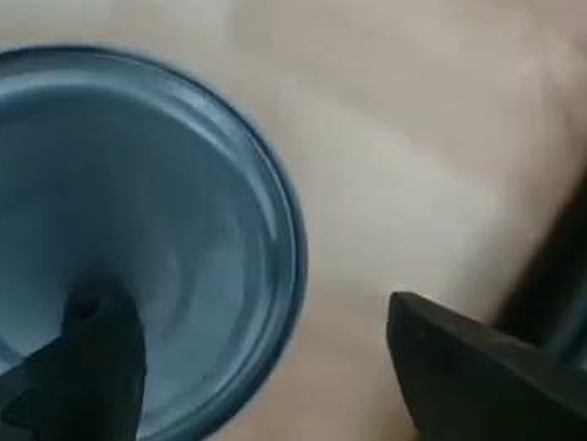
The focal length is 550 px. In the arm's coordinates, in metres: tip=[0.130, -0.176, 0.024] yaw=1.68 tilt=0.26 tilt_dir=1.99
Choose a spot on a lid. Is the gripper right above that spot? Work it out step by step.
Lid: at (15, 240)
Spot straight below the gripper: (243, 276)
Offset right in the image ≈ -0.051 m
Offset up in the image ≈ 0.013 m
Image right, in the arm's axes = (cos(yaw), sin(yaw)) = (cos(1.68), sin(1.68)) = (-0.109, 0.994)
Image up, in the arm's axes = (-sin(yaw), cos(yaw)) = (-0.994, -0.109)
Move = offset right * image right + offset up * image up = -0.051 * (-0.109, 0.994) + 0.013 * (-0.994, -0.109) = (-0.007, -0.052) m
Goal = tip + move = (0.130, -0.176) + (-0.007, -0.052) = (0.123, -0.228) m
Length of the move = sqrt((-0.007)^2 + (-0.052)^2) = 0.052 m
Lined up (within 0.02 m)? 0.052 >= 0.02, so no
